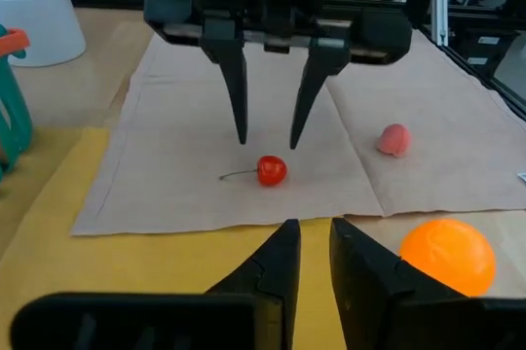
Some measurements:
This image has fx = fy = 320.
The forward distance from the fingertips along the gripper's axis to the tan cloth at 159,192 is 130 millimetres.
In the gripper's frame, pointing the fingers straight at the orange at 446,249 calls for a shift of 82 millimetres right and 45 millimetres down.
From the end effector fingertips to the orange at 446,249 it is 111 millimetres.
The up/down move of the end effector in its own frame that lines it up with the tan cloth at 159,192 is 39 millimetres down.
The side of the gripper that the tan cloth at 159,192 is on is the left.
